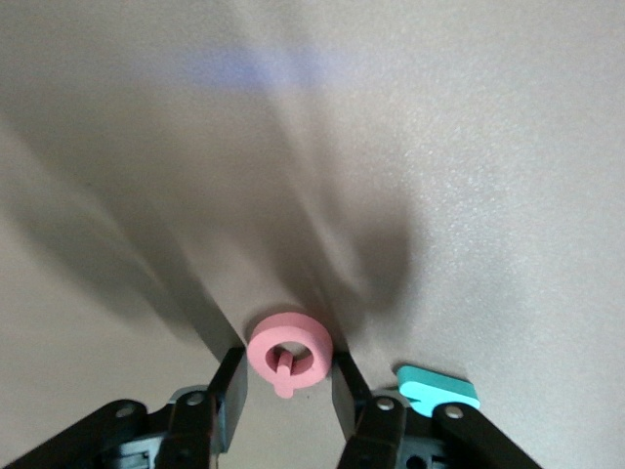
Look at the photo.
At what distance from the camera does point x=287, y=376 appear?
About 15.0 centimeters
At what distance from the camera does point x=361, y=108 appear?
About 10.6 centimeters
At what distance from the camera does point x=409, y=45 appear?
About 9.7 centimeters
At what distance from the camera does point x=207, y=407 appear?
About 11.3 centimeters
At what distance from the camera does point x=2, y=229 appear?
About 13.2 centimeters
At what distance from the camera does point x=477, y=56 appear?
About 9.7 centimeters
